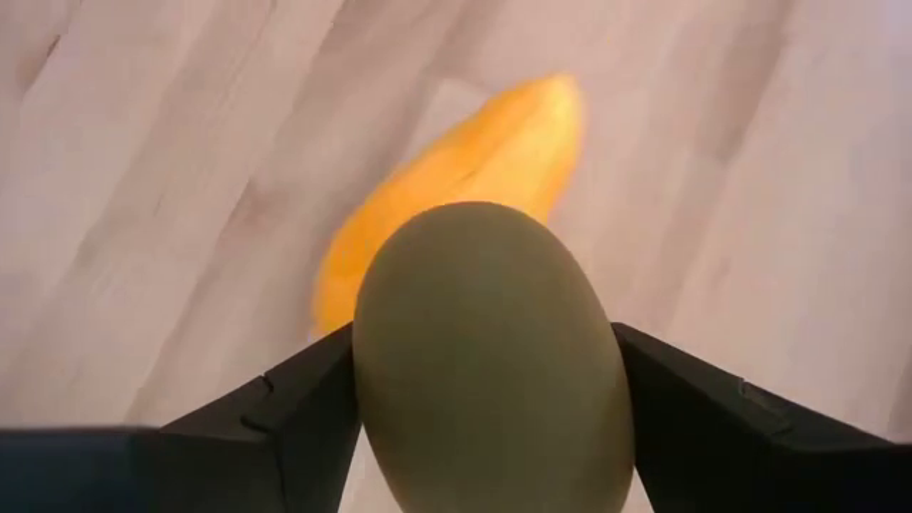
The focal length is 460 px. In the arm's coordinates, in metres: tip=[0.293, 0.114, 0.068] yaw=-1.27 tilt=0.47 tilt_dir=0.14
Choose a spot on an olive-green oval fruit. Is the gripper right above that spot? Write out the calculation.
Olive-green oval fruit: at (492, 379)
Where the gripper would land: (496, 337)
Offset right in the picture ≈ -0.006 m
Offset up in the picture ≈ -0.006 m
Picture right, in the arm's axes = (cos(yaw), sin(yaw)) = (cos(-1.27), sin(-1.27)) = (0.296, -0.955)
Picture up, in the arm's axes = (-sin(yaw), cos(yaw)) = (0.955, 0.296)
Move = offset right × picture right + offset up × picture up = -0.006 × (0.296, -0.955) + (-0.006) × (0.955, 0.296) = (-0.008, 0.004) m
New position = tip + move = (0.293, 0.114) + (-0.008, 0.004) = (0.285, 0.118) m
Distance to move = √((-0.008)² + 0.004²) = 0.009 m
Lined up (within 0.02 m)? 0.009 < 0.02, so yes
